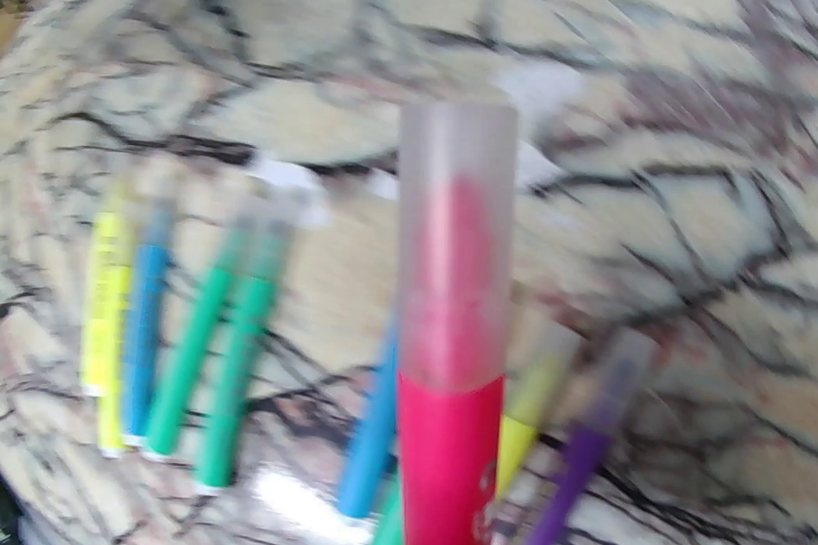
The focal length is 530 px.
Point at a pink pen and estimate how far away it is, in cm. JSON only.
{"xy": [458, 147], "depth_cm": 6.0}
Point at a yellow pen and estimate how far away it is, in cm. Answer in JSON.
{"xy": [105, 233], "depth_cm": 23.2}
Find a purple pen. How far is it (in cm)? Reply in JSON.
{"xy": [625, 366], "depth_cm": 17.7}
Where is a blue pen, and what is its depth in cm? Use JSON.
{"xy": [154, 250], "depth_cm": 22.3}
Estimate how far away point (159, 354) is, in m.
0.224
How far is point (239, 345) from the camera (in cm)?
20.1
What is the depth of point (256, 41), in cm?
24.3
